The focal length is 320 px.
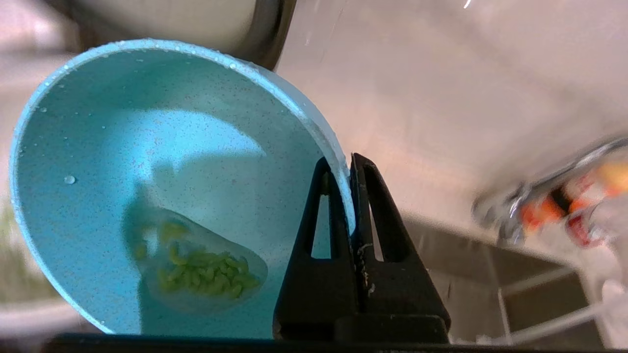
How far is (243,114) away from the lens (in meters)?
0.14

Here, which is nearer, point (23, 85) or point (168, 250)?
point (168, 250)

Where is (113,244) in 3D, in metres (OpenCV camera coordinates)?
(-0.090, 0.030, 0.140)

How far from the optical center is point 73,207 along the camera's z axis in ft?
0.43

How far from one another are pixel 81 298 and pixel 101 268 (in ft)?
0.04

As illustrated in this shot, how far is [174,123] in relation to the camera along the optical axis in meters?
0.14

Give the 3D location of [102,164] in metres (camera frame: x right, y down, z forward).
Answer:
(-0.094, -0.006, 0.137)

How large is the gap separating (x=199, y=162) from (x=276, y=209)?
0.142 feet

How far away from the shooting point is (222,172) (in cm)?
15.4

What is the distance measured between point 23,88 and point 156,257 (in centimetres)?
24.8

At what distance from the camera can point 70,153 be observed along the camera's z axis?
0.13m

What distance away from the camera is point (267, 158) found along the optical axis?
150 millimetres

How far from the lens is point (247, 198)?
156 mm

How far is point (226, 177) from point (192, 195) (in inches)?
0.77

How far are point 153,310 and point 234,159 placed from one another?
0.08 metres

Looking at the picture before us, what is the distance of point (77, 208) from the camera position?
132 millimetres

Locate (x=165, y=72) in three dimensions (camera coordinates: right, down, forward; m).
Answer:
(-0.058, -0.040, 0.120)

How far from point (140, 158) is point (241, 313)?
8.5 centimetres

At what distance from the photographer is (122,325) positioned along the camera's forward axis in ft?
0.42

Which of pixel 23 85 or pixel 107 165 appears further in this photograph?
pixel 23 85

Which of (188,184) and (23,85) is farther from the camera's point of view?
(23,85)
